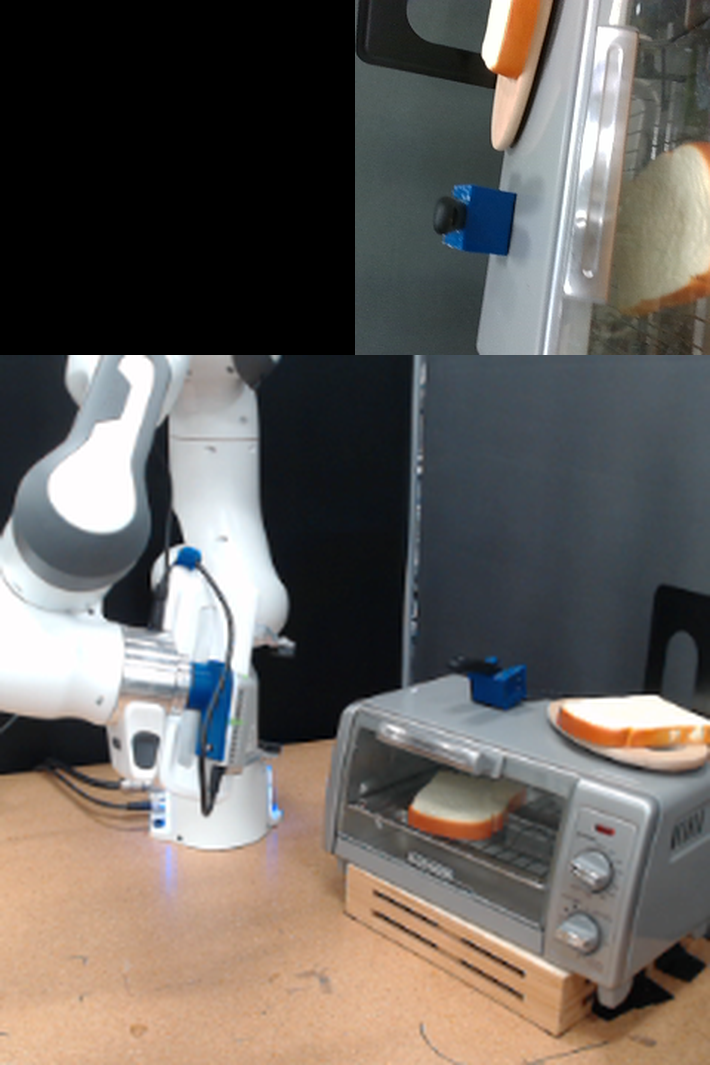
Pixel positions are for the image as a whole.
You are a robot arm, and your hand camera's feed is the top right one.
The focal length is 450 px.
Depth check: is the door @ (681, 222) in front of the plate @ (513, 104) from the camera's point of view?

yes

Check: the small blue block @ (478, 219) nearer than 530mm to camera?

yes

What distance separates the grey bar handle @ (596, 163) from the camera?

Maybe 21.1cm.

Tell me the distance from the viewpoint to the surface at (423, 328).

That's 62.7cm.

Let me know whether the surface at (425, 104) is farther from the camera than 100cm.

no

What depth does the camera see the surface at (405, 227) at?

Looks like 59.2cm.

